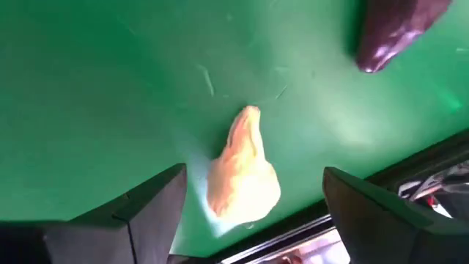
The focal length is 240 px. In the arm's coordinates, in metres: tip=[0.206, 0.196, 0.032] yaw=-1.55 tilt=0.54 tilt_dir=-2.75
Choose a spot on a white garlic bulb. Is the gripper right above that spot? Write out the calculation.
White garlic bulb: at (242, 172)
Where the gripper would land: (248, 140)
Gap right in the picture ≈ -0.005 m
Gap up in the picture ≈ -0.011 m
Picture right, in the arm's axes = (cos(yaw), sin(yaw)) = (cos(-1.55), sin(-1.55)) = (0.021, -1.000)
Picture up, in the arm's axes = (-sin(yaw), cos(yaw)) = (1.000, 0.021)
Move = gap right · picture right + gap up · picture up = -0.005 · (0.021, -1.000) + (-0.011) · (1.000, 0.021) = (-0.011, 0.005) m
New position = tip + move = (0.206, 0.196) + (-0.011, 0.005) = (0.195, 0.201) m
Distance to move = √((-0.011)² + 0.005²) = 0.012 m
Lined up (within 0.02 m)? 0.012 < 0.02, so yes
